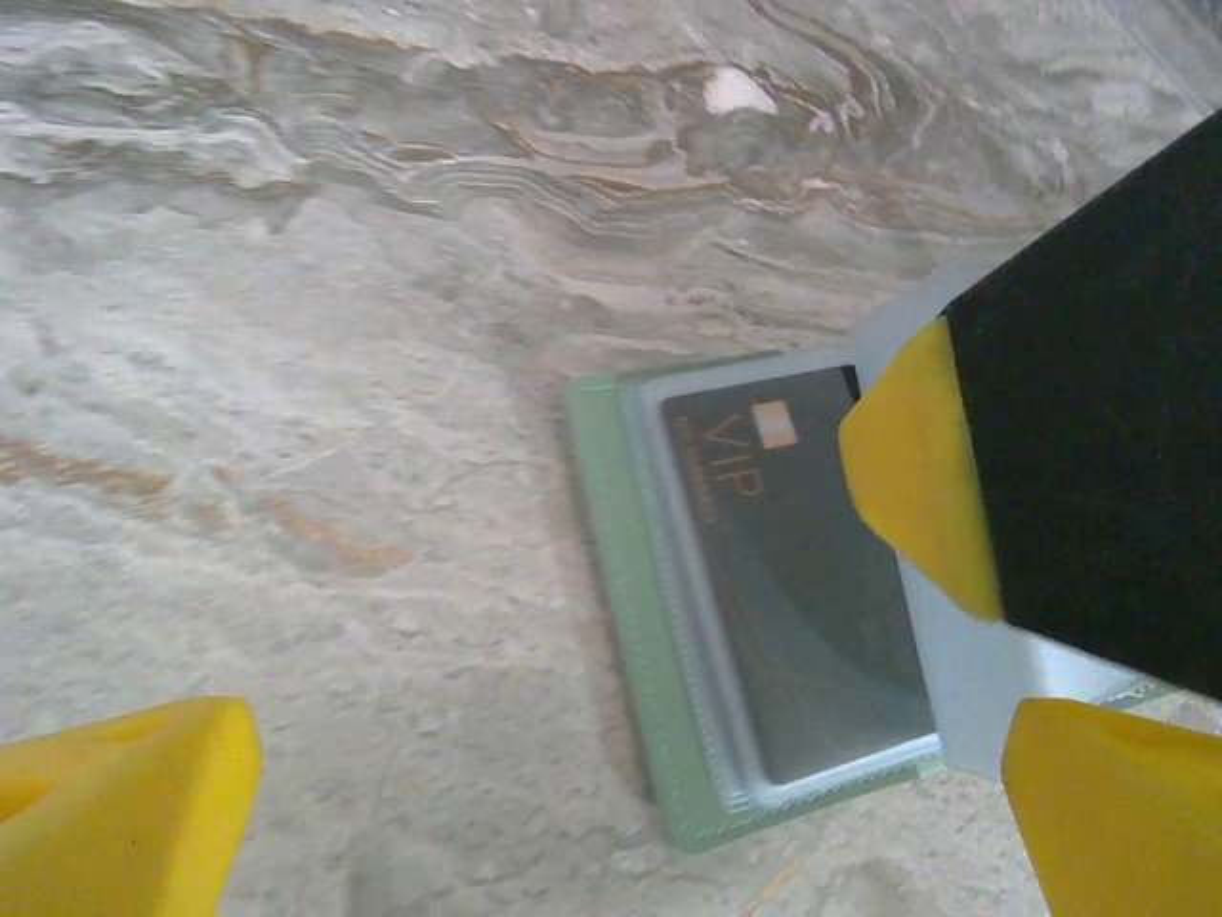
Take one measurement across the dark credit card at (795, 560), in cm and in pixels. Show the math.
True span ≈ 8.5 cm
Edges: (755, 382), (842, 762)
Apparent span = √((842 − 755)² + (762 − 382)²) = 390 px
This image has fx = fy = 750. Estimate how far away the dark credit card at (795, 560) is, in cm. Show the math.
Depth = focal length × true span / apparent span = 750 × 8.5 / 390 = 16.3 cm
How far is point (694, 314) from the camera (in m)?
0.194
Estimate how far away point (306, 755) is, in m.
0.149
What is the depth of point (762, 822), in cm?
15.3
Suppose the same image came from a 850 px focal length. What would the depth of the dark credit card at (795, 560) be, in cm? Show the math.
Depth = focal length × true span / apparent span = 850 × 8.5 / 390 = 18.5 cm
